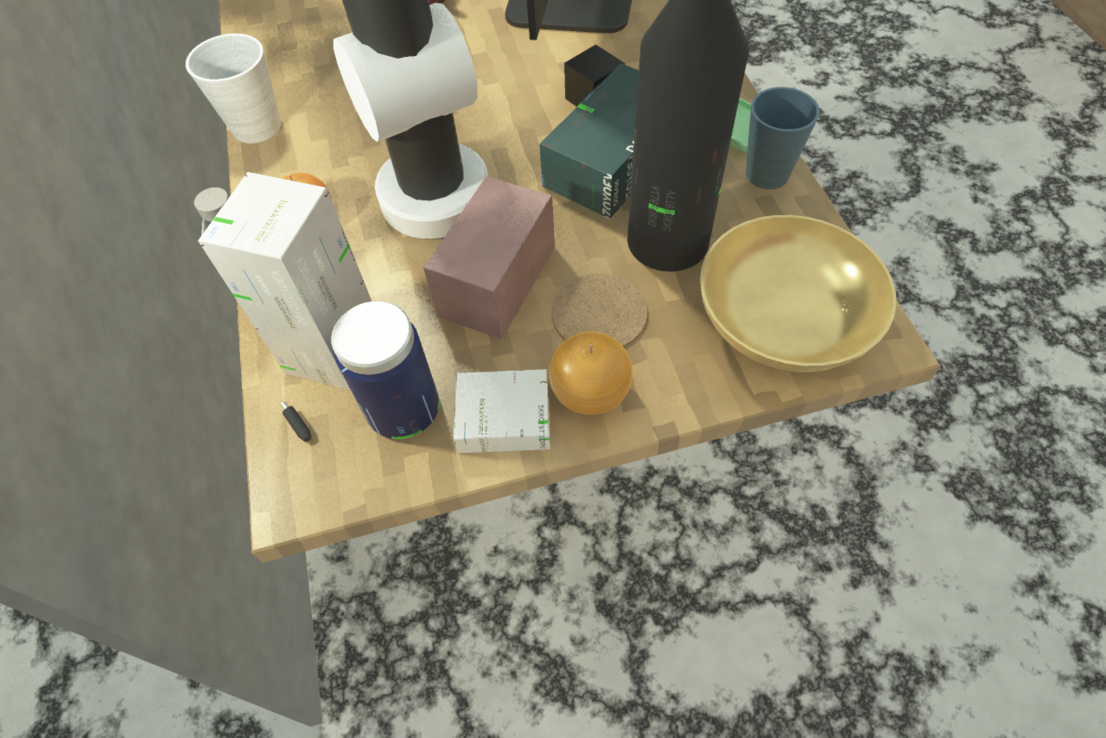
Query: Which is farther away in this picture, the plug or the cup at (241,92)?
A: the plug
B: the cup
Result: B
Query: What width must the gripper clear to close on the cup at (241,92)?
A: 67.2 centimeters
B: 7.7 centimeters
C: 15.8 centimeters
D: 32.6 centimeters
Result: B
